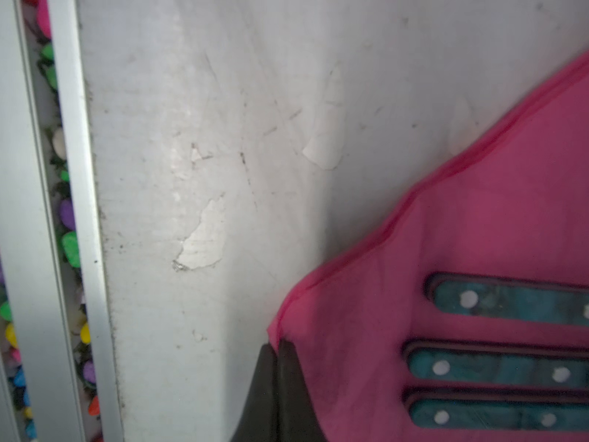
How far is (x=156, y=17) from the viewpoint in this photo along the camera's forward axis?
0.070 metres

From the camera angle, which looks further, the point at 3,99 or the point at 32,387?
the point at 32,387

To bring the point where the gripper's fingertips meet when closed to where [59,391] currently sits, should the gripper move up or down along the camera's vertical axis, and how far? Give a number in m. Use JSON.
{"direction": "down", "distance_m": 0.021}

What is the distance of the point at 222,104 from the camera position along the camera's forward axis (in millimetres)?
78

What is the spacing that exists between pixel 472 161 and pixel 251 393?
0.098 metres

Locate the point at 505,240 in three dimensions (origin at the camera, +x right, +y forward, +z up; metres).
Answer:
(0.077, 0.098, -0.006)

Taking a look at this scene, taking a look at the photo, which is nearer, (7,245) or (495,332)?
(7,245)

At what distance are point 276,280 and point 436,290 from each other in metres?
0.058

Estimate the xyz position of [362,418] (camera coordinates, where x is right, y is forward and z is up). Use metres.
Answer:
(0.028, 0.110, -0.078)

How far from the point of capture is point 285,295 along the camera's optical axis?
0.319 ft

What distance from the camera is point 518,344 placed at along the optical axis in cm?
10.8

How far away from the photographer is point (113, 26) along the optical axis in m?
0.069

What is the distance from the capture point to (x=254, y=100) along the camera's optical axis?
0.079 meters

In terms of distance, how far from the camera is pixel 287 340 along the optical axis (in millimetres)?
96

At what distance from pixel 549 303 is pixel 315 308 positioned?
0.084m

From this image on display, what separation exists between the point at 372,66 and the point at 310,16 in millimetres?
24

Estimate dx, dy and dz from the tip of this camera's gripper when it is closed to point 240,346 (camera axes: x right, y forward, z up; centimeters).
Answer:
(-1.3, 0.5, 0.0)

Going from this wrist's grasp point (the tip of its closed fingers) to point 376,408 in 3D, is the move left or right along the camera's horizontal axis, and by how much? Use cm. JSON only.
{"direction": "right", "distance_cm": 4.3}

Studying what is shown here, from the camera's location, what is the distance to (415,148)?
8.9 cm

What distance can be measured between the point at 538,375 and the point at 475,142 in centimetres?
8.8

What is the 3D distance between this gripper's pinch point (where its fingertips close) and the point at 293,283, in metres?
0.027

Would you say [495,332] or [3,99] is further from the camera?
[495,332]

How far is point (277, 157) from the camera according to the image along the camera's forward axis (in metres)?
0.084

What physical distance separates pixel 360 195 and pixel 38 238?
0.389ft

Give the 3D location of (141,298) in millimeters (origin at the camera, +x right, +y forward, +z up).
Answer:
(-59, 91, -28)
